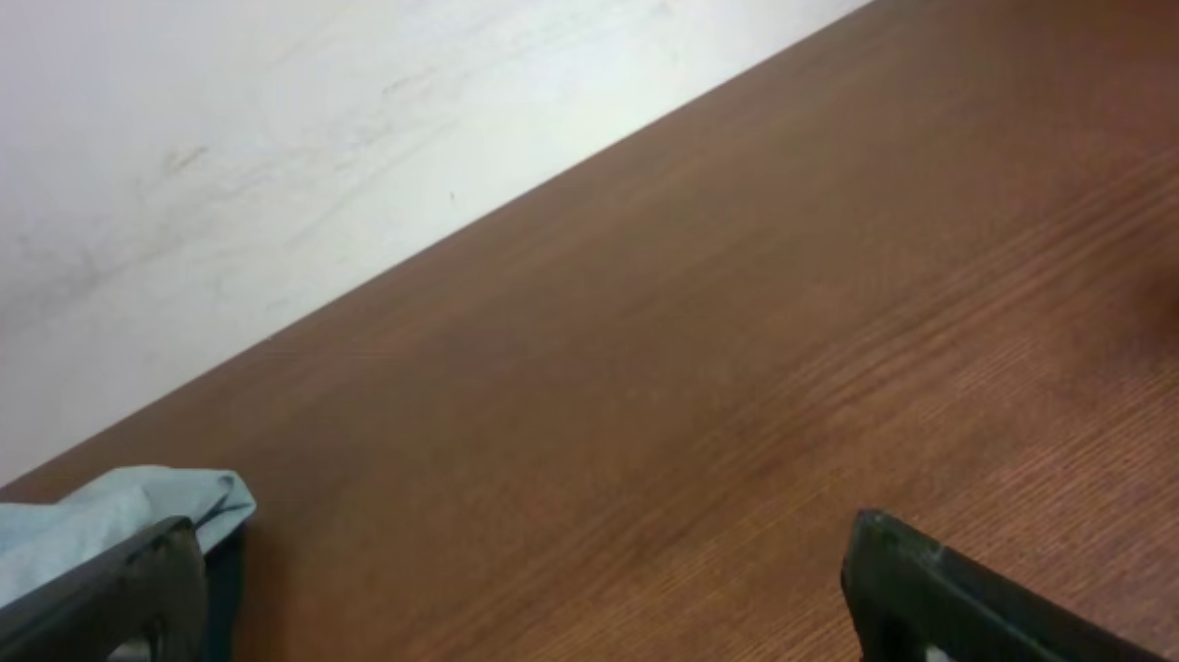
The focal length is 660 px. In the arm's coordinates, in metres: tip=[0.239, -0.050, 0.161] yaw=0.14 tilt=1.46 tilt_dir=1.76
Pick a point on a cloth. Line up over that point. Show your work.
Cloth: pixel (45, 538)
Where the gripper would land: below the picture
Gap right in the picture ≈ -0.235 m
Gap up in the picture ≈ 0.111 m
Picture right, in the arm's axes = (cos(yaw), sin(yaw)) = (cos(0.14), sin(0.14)) = (0.990, 0.140)
Picture up, in the arm's axes = (-sin(yaw), cos(yaw)) = (-0.140, 0.990)
Move = gap right · picture right + gap up · picture up = -0.235 · (0.990, 0.140) + 0.111 · (-0.140, 0.990) = (-0.248, 0.077) m
Goal = tip + move = (0.239, -0.050) + (-0.248, 0.077) = (-0.009, 0.027) m
Distance to move = √((-0.248)² + 0.077²) = 0.260 m
Lined up to begin with (within 0.02 m)? 0.260 ≥ 0.02, so no
